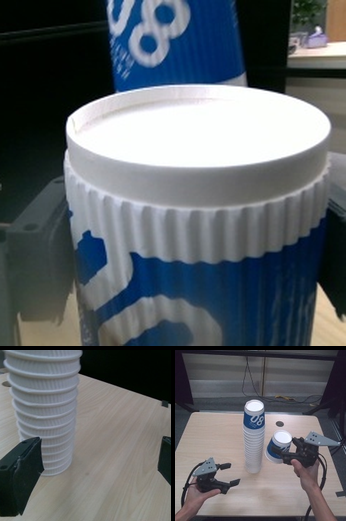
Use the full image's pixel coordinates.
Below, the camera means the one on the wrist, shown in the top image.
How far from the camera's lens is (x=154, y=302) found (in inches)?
2.45

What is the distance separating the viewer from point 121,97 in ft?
0.293

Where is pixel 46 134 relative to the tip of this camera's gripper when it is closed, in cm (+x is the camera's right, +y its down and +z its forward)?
(-51.8, -16.2, 114.0)

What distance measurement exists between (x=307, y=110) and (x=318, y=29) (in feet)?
7.096

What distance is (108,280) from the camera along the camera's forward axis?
65 mm

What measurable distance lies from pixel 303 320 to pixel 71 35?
135.1 cm

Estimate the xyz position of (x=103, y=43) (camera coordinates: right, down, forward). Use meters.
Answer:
(-0.297, -0.545, 1.308)

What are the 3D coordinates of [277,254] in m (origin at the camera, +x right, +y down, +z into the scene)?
(0.020, 0.016, 0.062)

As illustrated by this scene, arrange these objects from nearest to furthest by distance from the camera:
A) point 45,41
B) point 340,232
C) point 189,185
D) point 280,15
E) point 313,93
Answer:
1. point 189,185
2. point 340,232
3. point 45,41
4. point 280,15
5. point 313,93

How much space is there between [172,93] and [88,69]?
1.315 m

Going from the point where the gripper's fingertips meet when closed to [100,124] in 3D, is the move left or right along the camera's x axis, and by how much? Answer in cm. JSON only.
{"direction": "left", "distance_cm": 2.2}

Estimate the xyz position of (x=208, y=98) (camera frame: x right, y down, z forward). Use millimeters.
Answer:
(11, -23, 97)

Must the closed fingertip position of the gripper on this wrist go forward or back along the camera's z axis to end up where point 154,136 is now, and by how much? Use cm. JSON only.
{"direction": "back", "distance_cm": 4.5}

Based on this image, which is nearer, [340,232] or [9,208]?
[340,232]

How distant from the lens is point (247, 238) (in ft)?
0.190

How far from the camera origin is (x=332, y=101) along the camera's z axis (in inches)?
63.48

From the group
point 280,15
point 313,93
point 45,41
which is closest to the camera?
point 45,41

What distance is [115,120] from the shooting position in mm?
79

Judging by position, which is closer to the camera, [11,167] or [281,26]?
[11,167]

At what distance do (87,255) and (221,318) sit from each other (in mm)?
31

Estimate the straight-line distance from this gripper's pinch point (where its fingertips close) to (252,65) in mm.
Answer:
1483

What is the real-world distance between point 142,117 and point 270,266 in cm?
4.6

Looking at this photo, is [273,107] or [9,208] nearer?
[273,107]

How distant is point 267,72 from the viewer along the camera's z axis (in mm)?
1408

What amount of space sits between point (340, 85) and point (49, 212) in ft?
5.805

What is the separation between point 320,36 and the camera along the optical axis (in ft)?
6.139

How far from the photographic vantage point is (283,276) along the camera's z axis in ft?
0.211
